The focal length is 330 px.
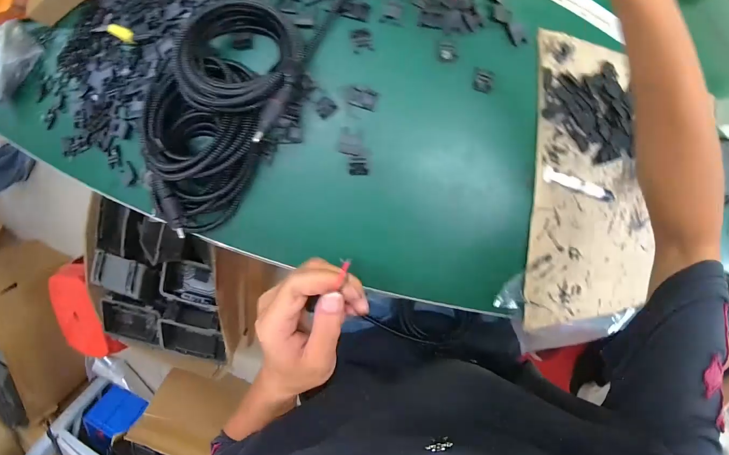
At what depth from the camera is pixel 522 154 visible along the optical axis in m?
0.332

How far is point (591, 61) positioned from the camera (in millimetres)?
304

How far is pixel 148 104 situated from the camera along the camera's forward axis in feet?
0.891

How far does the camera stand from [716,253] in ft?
0.498

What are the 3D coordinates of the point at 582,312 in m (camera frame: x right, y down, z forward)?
(0.288, 0.124, 0.370)

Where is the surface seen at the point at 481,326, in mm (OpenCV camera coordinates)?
(163, 146, 443)

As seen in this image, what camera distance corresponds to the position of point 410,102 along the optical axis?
32.3 centimetres

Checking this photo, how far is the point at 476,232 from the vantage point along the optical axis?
353 mm

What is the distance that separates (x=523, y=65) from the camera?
31.2cm

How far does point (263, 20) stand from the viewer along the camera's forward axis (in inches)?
11.56

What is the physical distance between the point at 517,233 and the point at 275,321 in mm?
276

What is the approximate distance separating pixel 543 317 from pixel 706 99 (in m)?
0.317

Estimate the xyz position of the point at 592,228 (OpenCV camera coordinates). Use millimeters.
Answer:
(286, 9, 349)

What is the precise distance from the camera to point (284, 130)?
0.322 meters
